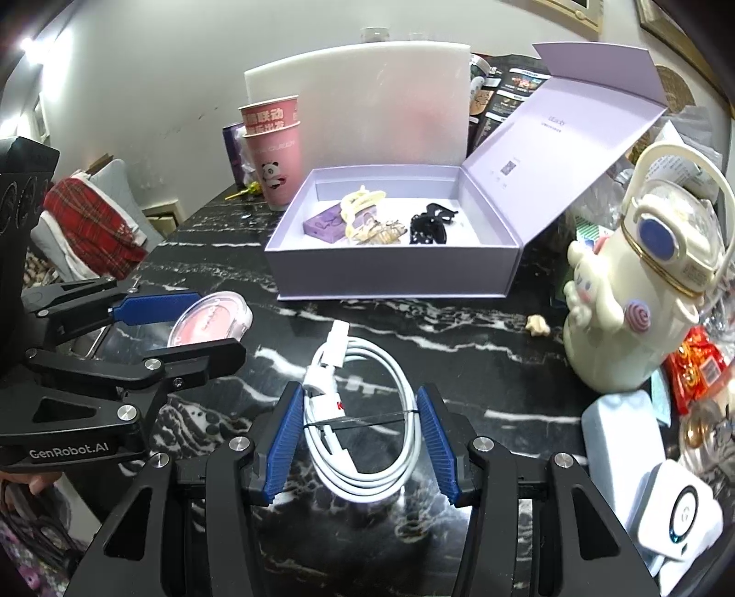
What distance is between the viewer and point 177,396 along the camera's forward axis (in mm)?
199

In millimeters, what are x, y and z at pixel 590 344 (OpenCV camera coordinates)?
(162, 22, 153)

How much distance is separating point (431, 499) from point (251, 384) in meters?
0.16

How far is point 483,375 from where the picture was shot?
7.79 inches

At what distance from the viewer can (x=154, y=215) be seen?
0.89 metres

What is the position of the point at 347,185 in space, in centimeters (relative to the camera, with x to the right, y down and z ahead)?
(-2.2, -19.1, 39.2)

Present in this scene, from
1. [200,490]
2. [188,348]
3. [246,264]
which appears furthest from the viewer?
[246,264]

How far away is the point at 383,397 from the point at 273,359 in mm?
95

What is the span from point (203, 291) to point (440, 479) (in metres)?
0.31

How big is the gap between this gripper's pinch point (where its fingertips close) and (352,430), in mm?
64

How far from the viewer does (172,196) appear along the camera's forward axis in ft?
2.70

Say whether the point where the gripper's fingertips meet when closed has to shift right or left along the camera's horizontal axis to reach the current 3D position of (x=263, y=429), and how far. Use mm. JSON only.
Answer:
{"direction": "left", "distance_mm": 34}

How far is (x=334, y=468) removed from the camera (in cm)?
9.8

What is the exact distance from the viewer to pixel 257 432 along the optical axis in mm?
83

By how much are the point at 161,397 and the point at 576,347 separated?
25.5 cm

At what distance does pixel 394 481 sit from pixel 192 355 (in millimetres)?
99

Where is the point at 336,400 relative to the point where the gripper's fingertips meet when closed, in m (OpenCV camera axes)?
(-0.012, -0.001, -0.018)

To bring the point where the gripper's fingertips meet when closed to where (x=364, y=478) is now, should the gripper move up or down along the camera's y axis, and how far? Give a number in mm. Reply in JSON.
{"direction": "down", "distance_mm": 26}

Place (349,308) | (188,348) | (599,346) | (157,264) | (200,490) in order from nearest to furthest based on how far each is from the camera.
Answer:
(200,490) < (188,348) < (599,346) < (349,308) < (157,264)

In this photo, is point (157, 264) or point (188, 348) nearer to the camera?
point (188, 348)

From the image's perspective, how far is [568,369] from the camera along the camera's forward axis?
18.9 centimetres

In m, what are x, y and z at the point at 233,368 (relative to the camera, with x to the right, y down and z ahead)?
(-0.063, 0.027, 0.127)

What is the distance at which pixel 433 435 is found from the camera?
0.09 metres

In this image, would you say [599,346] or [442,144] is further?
[442,144]

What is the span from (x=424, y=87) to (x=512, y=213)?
0.722ft

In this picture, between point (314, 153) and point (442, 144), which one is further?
point (314, 153)

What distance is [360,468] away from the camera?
160 mm
